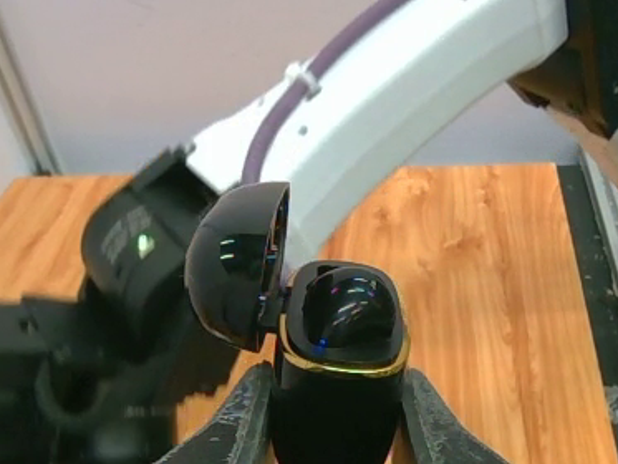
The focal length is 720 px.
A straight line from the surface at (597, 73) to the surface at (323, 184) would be 15.3 cm long.
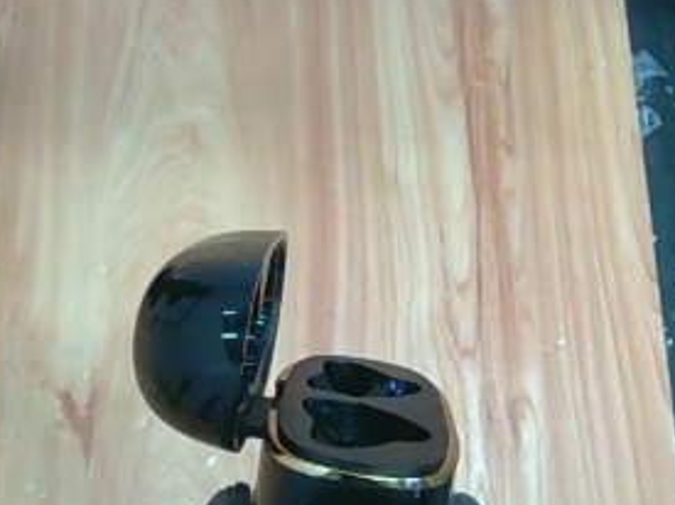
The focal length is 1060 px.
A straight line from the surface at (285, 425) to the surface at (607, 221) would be 30.4 cm long.
